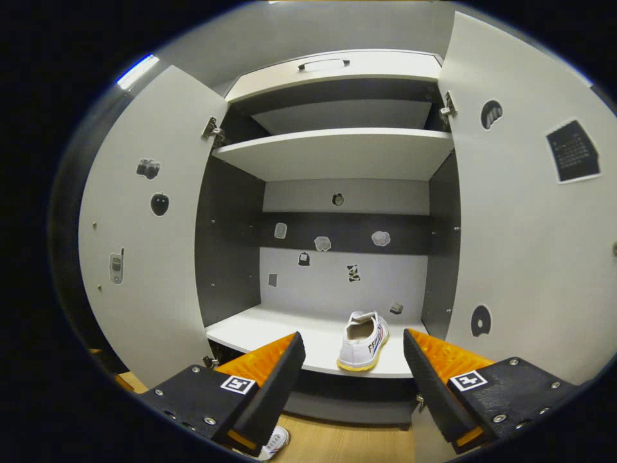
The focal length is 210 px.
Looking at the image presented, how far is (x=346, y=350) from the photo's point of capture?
26.2 cm

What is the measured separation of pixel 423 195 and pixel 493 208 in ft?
1.31

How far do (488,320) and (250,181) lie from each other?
2.016ft

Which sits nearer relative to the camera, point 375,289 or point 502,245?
point 502,245

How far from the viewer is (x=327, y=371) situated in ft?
0.91

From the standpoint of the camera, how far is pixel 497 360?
8.0 cm

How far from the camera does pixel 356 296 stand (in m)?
0.54

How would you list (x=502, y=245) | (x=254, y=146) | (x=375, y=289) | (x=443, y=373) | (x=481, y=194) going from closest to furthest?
1. (x=443, y=373)
2. (x=502, y=245)
3. (x=481, y=194)
4. (x=254, y=146)
5. (x=375, y=289)

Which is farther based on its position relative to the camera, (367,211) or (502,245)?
(367,211)

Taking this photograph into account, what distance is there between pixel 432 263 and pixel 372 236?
0.608 feet

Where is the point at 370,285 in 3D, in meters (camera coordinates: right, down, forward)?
(0.169, 0.173, 0.533)

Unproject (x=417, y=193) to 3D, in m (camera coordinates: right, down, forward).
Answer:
(0.299, -0.123, 0.503)

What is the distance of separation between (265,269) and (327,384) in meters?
0.43

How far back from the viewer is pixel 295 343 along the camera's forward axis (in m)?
0.13

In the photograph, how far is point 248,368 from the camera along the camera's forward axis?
0.296ft

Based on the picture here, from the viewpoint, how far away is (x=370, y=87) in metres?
0.31

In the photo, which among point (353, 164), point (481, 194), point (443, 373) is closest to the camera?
point (443, 373)

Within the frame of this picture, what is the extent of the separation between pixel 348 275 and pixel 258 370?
49.0cm

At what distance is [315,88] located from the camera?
1.114ft

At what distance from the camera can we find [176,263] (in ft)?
1.05

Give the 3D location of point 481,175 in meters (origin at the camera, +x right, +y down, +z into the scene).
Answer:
(0.185, -0.075, 0.158)

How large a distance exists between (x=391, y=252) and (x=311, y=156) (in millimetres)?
349

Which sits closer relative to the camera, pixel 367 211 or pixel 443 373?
pixel 443 373
